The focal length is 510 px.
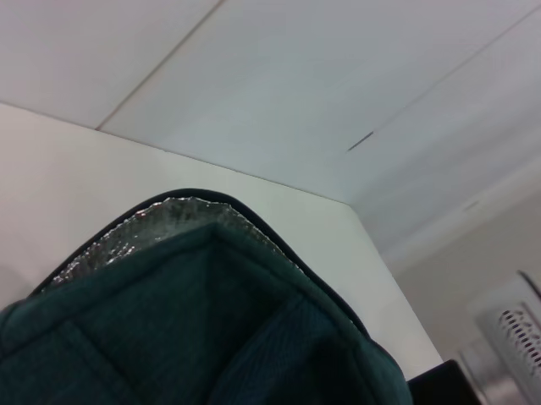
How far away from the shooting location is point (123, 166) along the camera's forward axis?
0.499 meters

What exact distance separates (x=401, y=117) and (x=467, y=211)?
798 mm

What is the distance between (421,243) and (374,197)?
2.042ft

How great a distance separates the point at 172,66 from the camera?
0.460 m

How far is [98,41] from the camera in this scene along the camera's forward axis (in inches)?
15.85

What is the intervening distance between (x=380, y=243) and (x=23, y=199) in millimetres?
1090

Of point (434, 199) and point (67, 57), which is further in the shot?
point (434, 199)

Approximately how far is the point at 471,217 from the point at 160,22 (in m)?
1.315

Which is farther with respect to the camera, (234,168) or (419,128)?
(419,128)

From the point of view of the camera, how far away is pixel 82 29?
0.387m

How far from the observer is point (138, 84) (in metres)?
0.463

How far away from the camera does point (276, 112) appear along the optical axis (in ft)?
1.952

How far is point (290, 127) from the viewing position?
0.641 metres

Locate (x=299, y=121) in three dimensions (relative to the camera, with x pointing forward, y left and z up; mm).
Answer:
(637, -35, 100)

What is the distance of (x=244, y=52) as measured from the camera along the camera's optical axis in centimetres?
48.3

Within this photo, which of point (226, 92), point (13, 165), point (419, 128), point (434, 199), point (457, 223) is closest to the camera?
point (13, 165)

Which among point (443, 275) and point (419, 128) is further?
point (443, 275)

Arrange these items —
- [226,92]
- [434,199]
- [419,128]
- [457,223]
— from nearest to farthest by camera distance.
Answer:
[226,92]
[419,128]
[434,199]
[457,223]

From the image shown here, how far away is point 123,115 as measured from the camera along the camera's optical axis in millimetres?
491

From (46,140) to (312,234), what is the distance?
43.5 centimetres

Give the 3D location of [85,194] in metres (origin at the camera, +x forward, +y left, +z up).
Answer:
(0.434, 0.156, 0.006)

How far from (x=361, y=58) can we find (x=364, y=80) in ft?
0.153

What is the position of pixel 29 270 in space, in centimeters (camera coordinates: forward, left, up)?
(34.8, 16.2, -4.6)
